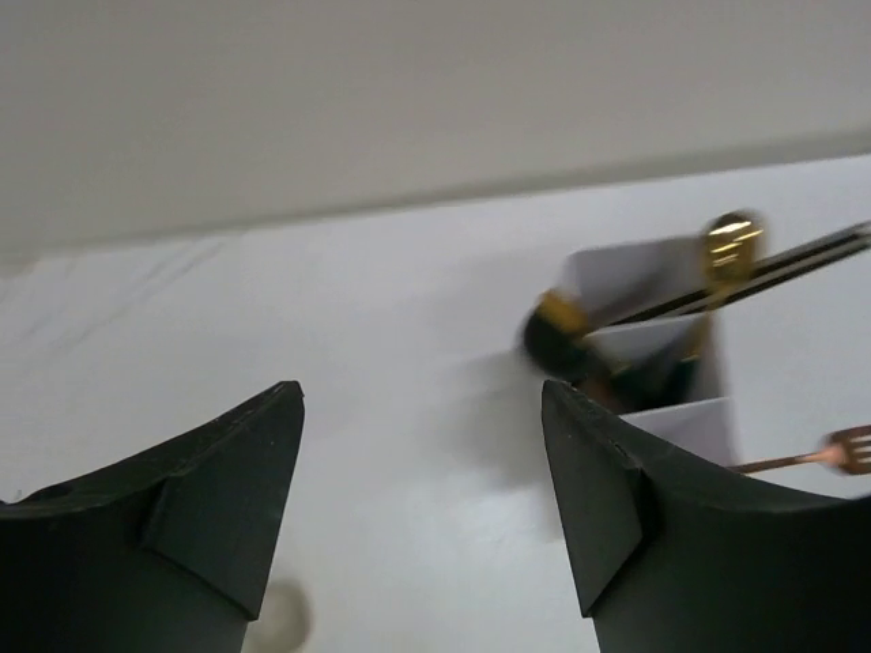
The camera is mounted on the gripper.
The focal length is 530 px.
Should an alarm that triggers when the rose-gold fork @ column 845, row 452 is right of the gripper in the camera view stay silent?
No

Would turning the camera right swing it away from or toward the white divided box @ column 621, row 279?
Toward

